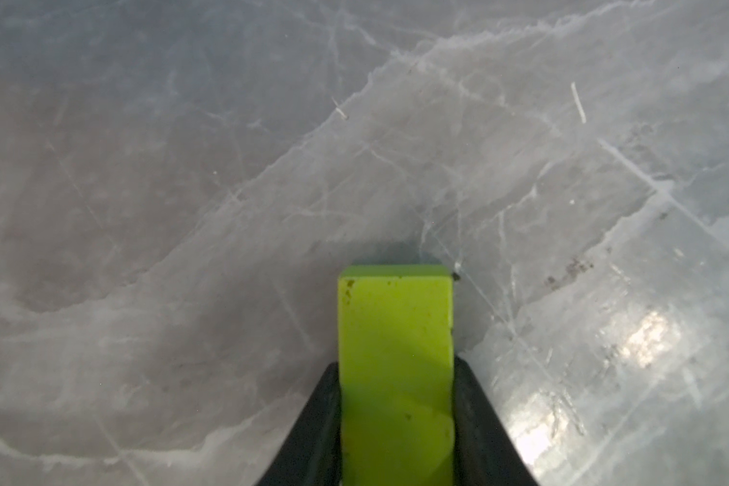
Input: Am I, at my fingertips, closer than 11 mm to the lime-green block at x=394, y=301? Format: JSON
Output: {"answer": false}
